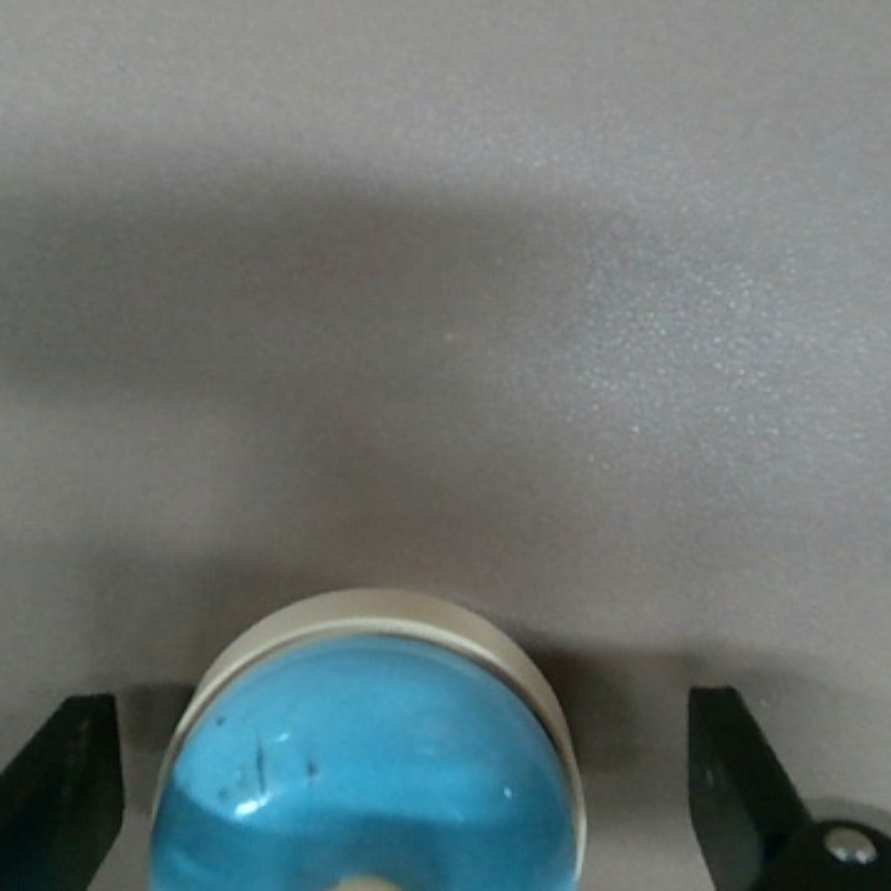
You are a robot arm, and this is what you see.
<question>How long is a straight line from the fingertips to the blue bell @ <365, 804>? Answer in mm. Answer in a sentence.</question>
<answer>From the end effector fingertips to the blue bell @ <365, 804> it is 45 millimeters.</answer>
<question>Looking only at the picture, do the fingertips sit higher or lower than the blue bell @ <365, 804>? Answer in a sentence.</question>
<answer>In the picture, the fingertips appear higher than the blue bell @ <365, 804>.</answer>
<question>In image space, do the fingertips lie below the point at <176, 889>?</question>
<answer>No.</answer>
